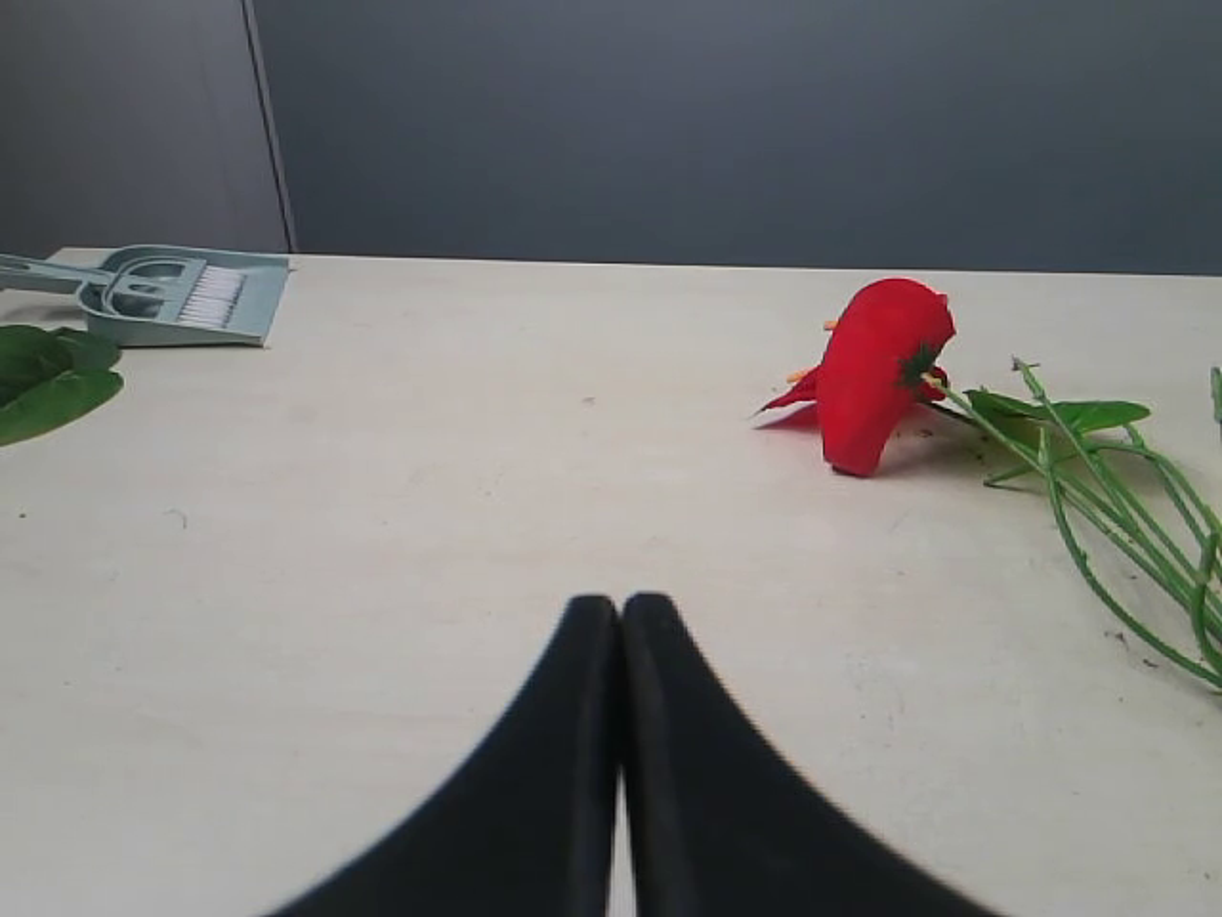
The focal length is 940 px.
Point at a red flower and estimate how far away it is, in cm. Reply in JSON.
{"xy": [884, 369], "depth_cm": 44.0}
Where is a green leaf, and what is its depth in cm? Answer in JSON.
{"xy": [52, 388], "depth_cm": 51.8}
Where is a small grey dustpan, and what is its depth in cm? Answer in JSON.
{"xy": [182, 298], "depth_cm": 60.3}
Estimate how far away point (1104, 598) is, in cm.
38.7
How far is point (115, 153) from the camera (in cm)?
93.7
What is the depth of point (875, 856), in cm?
6.5
